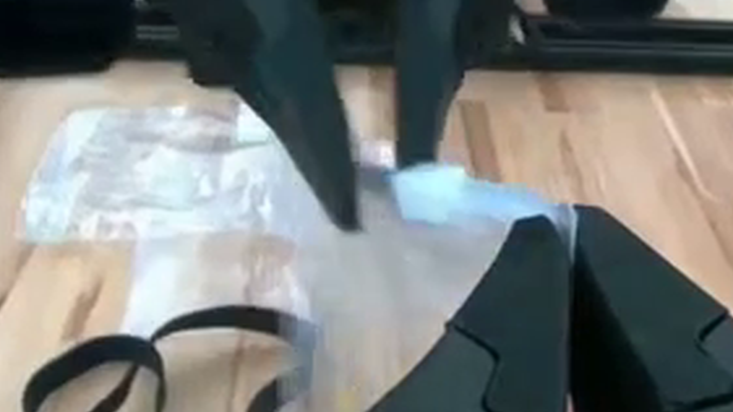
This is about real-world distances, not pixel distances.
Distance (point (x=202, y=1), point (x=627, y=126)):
46.9cm.
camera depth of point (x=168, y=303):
45.4cm.
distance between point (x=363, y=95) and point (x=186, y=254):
20.6cm.
